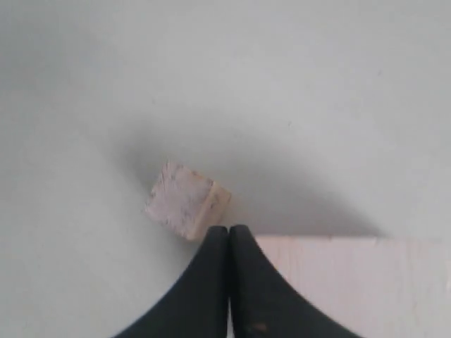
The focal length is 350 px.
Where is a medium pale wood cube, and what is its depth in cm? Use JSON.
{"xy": [188, 203], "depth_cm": 22.3}
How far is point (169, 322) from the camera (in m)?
0.065
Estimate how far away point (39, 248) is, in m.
0.298
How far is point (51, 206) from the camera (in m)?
0.308
